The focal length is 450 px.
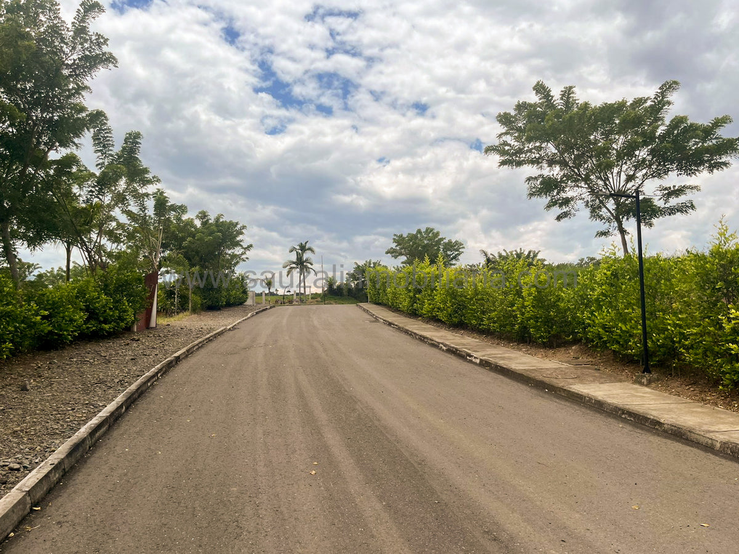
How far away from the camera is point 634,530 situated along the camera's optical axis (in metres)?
3.34

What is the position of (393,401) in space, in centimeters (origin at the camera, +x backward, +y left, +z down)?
(-708, -38, 197)

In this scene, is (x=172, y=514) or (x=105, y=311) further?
(x=105, y=311)

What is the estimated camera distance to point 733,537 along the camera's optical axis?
3260 mm

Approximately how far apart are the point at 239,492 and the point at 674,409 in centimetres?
600

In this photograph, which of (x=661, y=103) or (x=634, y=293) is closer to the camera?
(x=634, y=293)

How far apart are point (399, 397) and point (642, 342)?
4.96 meters

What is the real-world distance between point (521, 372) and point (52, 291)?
10647mm

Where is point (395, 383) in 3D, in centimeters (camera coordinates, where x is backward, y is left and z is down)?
(-841, -48, 200)

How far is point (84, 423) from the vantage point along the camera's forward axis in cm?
570

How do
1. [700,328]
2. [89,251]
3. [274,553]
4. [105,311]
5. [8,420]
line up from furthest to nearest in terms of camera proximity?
1. [89,251]
2. [105,311]
3. [700,328]
4. [8,420]
5. [274,553]

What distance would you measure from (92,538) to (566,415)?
586 centimetres

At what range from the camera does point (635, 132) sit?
2545cm

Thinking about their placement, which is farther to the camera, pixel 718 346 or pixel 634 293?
pixel 634 293

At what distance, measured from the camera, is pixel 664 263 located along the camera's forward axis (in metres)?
8.89

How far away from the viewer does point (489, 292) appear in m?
14.8

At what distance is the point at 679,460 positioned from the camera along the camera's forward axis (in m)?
4.76

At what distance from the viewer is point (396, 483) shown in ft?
13.5

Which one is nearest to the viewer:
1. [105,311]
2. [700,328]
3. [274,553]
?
[274,553]

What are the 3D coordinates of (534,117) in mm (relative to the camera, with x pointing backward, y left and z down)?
(-27375, -10100, -9798)

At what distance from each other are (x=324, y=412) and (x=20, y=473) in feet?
11.3

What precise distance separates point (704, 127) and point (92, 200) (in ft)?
110

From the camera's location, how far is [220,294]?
33.1m
